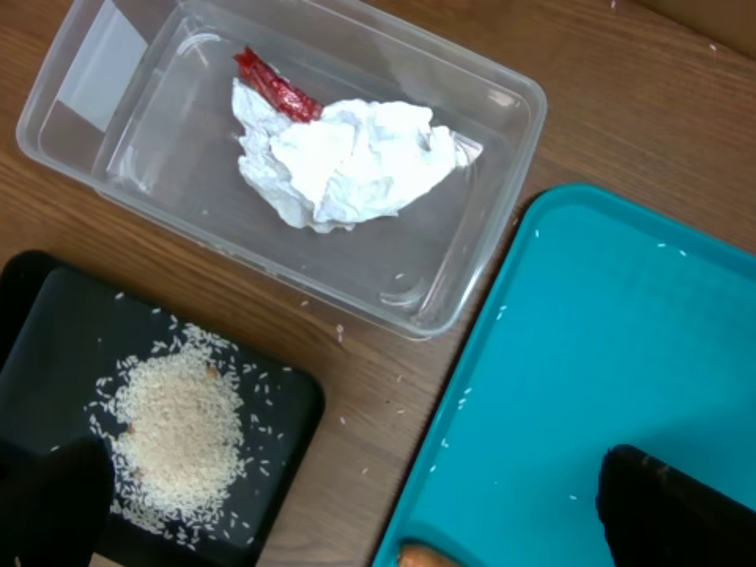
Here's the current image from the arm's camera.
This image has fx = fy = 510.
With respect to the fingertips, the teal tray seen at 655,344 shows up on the right side of the frame.
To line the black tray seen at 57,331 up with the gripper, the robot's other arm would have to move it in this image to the right.
